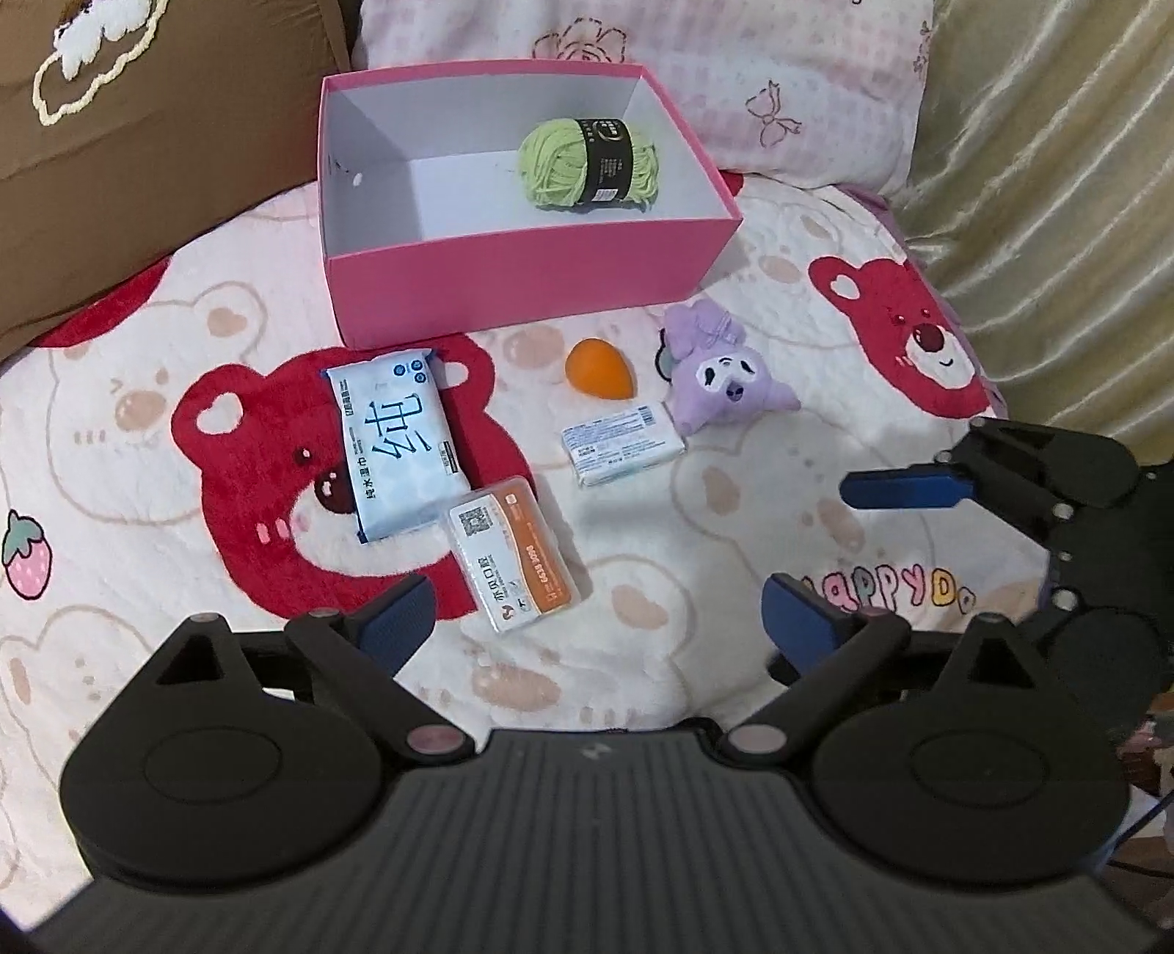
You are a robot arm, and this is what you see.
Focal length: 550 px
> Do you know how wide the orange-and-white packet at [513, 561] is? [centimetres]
5.8 cm
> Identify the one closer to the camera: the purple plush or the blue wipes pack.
the blue wipes pack
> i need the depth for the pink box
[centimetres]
34.2 cm
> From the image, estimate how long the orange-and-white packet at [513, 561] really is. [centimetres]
8.5 cm
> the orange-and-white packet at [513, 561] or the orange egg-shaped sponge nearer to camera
the orange-and-white packet
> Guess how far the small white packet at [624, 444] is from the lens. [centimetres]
37.7 cm
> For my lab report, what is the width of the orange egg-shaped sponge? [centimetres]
4.9 cm
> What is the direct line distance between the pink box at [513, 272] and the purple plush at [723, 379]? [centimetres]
17.1 cm
